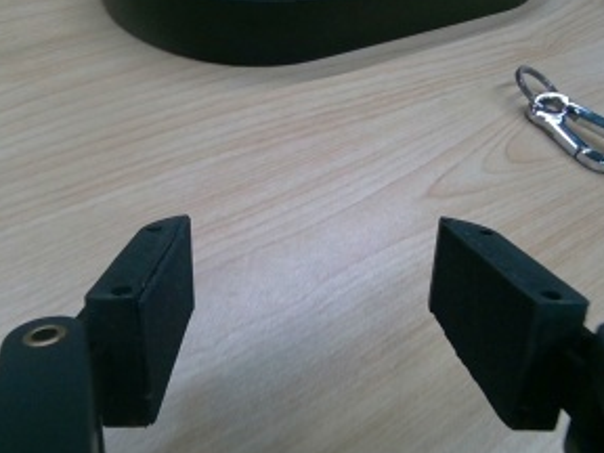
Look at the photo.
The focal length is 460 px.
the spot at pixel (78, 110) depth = 0.176 meters
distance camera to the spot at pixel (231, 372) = 0.121 meters
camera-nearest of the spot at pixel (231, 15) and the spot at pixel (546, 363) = the spot at pixel (546, 363)
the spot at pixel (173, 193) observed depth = 0.156 meters
